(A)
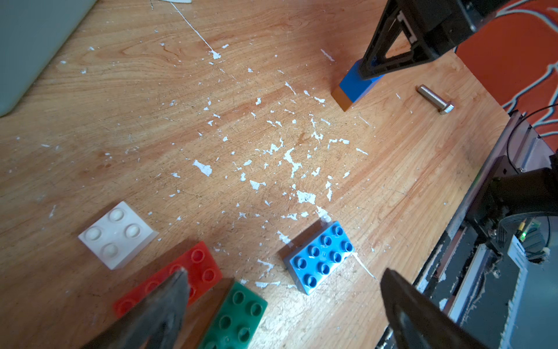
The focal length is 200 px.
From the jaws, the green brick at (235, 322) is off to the left as seen in the photo.
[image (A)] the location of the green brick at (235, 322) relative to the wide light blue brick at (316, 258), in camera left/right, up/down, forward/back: 6.7 cm left, 3.1 cm down and 3.3 cm back
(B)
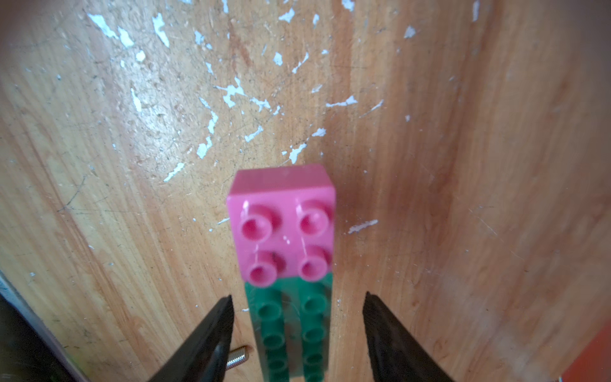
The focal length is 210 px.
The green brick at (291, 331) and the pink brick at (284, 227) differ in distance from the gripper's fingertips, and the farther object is the pink brick.
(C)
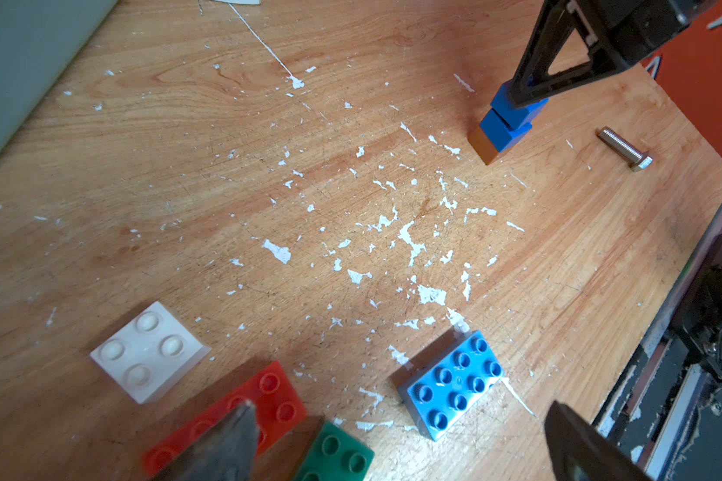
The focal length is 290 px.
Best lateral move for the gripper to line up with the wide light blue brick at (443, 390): right.
